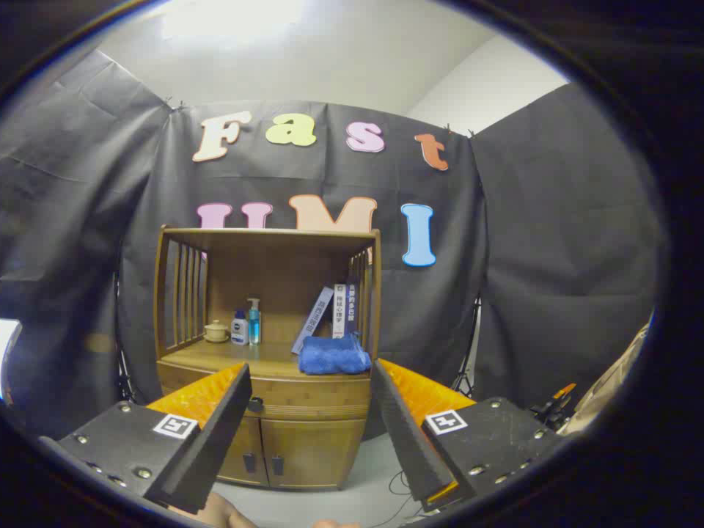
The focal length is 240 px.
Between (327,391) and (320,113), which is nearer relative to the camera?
(327,391)

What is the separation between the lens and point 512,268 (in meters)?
0.98

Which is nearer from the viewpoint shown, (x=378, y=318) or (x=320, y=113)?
(x=378, y=318)

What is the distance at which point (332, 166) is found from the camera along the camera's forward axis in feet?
3.21

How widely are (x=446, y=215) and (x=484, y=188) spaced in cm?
41.0

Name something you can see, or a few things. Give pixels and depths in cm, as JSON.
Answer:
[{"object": "small dark knob", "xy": [255, 403], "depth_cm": 43.9}, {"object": "bench", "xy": [227, 359], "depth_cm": 55.5}, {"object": "wooden cabinet", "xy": [268, 351], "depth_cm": 69.1}, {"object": "folded blue cloth", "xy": [333, 358], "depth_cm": 52.5}, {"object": "blue pump bottle", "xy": [254, 320], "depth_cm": 76.0}, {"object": "small pot", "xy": [216, 331], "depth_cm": 69.4}]

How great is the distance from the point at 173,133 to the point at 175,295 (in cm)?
97.2

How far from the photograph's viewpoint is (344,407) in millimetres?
497

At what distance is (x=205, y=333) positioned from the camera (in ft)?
2.42

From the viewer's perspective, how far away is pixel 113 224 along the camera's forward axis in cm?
57.4

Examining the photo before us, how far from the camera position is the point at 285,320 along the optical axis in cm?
85.3

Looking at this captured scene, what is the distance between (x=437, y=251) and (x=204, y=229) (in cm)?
92.4

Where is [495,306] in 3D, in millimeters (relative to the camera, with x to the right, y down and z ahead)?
(727, 226, 1030)

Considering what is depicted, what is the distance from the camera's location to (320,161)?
3.158ft

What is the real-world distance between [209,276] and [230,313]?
0.19 meters

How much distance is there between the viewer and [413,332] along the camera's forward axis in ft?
3.18

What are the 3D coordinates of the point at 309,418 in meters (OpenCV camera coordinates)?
(-0.089, 0.440, 0.473)

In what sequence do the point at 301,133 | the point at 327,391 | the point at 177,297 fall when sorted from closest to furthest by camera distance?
the point at 327,391
the point at 177,297
the point at 301,133
